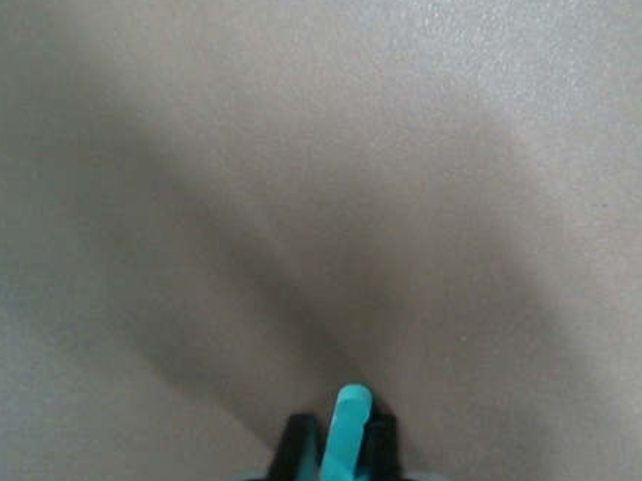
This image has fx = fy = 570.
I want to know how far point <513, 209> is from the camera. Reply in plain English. Point <513, 209> lies at roughly 0.137 meters from the camera.
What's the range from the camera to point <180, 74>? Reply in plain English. In camera coordinates, point <180, 74> has a depth of 0.143 meters.
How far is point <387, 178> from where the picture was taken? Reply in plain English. Seen from the camera, point <387, 178> lies at a depth of 0.141 meters.
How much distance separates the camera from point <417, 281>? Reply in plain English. The camera sees point <417, 281> at a depth of 0.145 meters.
